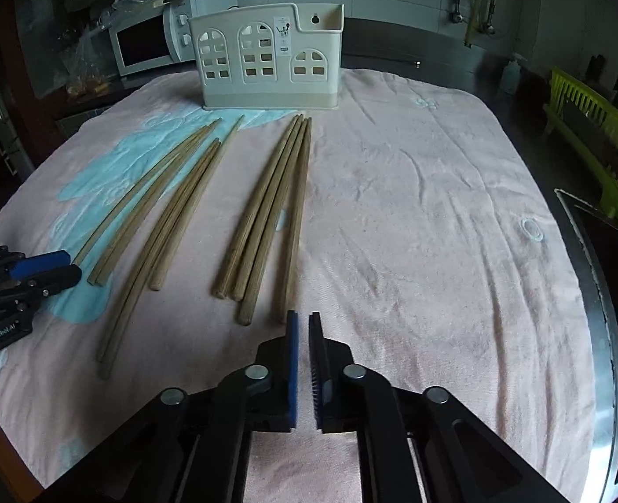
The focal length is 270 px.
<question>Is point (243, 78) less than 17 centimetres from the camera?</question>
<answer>No.</answer>
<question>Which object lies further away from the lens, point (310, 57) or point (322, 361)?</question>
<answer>Point (310, 57).</answer>
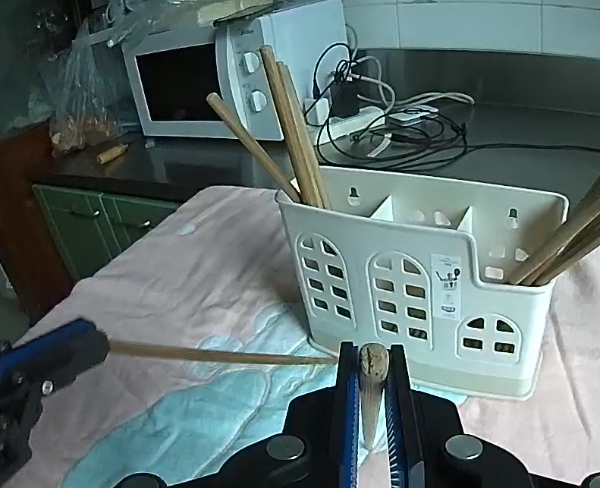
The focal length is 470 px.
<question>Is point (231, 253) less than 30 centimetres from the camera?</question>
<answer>No.</answer>
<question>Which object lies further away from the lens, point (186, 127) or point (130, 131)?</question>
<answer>Point (130, 131).</answer>
